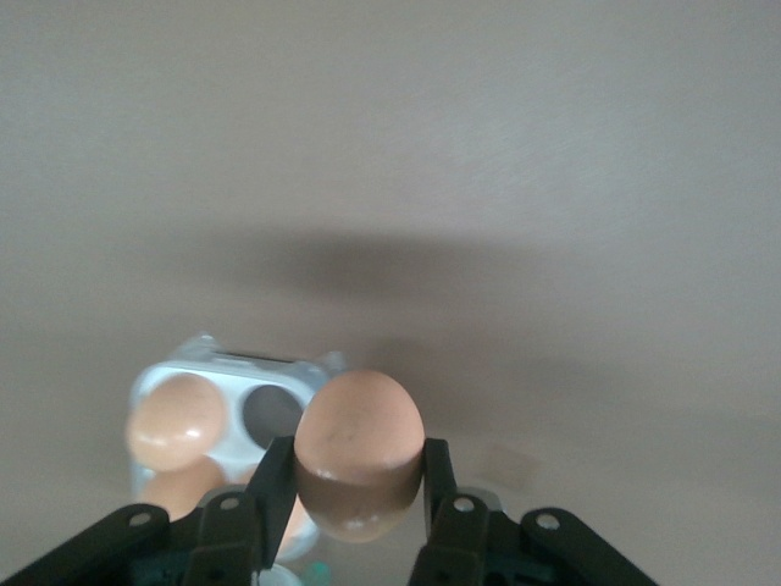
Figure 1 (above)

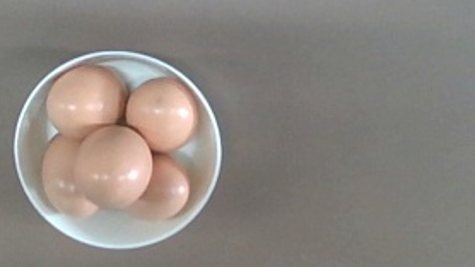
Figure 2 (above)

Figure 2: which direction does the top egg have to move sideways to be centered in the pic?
right
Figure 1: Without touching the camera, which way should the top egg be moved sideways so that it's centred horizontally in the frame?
right
